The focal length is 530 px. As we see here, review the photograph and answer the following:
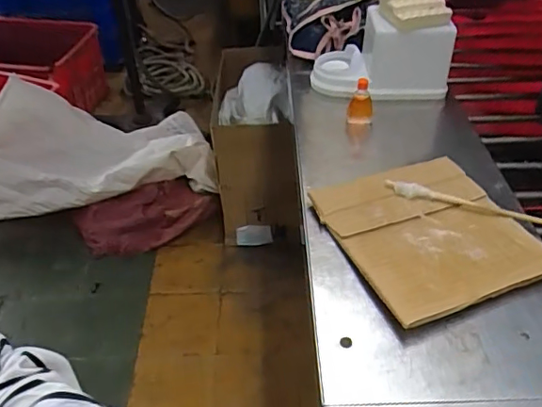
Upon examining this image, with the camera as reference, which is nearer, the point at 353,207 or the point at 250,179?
the point at 353,207

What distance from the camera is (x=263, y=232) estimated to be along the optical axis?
63.51 inches

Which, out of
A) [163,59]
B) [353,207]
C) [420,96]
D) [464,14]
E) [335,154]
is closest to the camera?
[353,207]

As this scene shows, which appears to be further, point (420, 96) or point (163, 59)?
point (163, 59)

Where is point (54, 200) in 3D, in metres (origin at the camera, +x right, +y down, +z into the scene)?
(-0.669, -0.010, 1.628)

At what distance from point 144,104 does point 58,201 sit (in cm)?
83.1

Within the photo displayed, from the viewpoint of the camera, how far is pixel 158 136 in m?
1.886

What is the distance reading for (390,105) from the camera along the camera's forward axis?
2.497 ft

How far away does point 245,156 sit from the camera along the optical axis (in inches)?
56.66

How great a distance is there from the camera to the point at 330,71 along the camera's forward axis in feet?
2.603

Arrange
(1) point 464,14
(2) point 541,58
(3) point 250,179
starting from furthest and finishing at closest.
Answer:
(3) point 250,179
(1) point 464,14
(2) point 541,58

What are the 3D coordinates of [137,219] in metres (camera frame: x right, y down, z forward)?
(-0.422, 0.049, 1.673)

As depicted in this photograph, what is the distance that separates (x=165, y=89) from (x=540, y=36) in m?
1.593

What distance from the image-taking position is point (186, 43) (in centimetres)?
264.7

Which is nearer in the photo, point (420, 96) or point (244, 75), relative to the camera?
point (420, 96)

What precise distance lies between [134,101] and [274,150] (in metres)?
1.170

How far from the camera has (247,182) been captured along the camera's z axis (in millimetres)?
1500

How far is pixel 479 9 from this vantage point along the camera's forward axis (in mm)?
1163

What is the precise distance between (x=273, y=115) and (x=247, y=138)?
94 millimetres

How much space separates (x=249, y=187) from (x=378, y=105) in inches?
31.39

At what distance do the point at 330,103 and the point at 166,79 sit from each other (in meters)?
1.895

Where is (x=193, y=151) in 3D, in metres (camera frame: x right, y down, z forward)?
(-0.251, -0.168, 1.705)

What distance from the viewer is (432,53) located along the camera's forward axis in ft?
2.364
